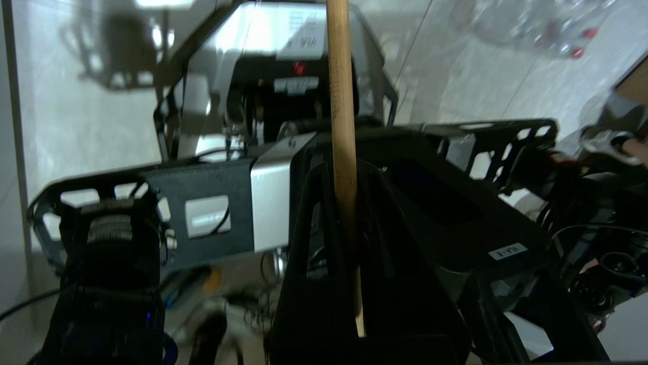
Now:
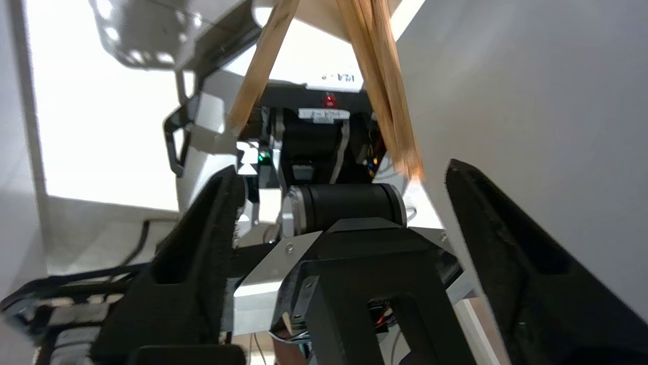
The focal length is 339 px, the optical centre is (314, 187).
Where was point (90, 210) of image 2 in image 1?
hidden
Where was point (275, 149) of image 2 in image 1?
[259, 132]
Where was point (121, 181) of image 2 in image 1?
hidden
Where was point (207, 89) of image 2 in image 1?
[191, 68]
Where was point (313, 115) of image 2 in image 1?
[287, 86]
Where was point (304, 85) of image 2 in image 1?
[273, 55]
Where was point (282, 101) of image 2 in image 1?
[258, 73]
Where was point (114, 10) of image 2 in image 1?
[97, 38]
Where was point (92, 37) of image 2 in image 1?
[78, 65]
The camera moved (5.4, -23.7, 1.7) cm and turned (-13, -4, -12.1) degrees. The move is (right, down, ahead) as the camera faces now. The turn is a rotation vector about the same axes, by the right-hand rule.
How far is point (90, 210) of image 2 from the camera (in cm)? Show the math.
In image 1: hidden, so can't triangulate
Depth: about 104.8 cm
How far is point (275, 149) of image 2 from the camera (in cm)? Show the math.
In image 1: (259, 132)
Lens distortion: small
Corrected for the turn = (259, 132) rotated by (13, 4, 12.1) degrees = (302, 41)
Parallax in y = 41 - 149 = -108 px
Pixels from centre = 41 - 187 = -146 px
Depth = (focal length * move down - pixels from centre * move ahead) / parallax = (339 * (-23.7) - (-146) * 1.7) / (-108) = (-8034.3 - (-248.2)) / (-108) = -7786.1 / (-108) = 72.1 cm
